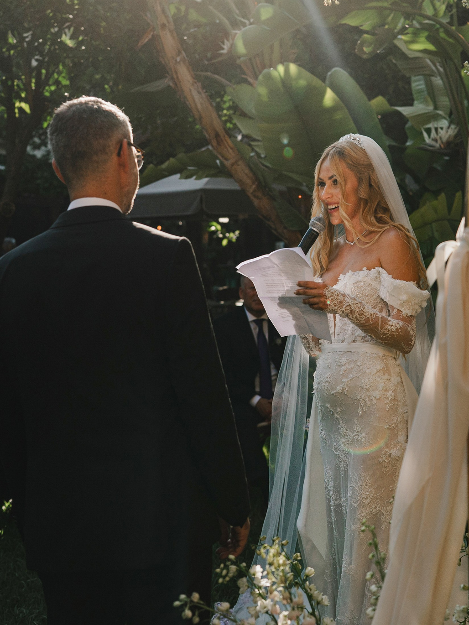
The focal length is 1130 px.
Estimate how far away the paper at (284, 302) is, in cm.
274.0
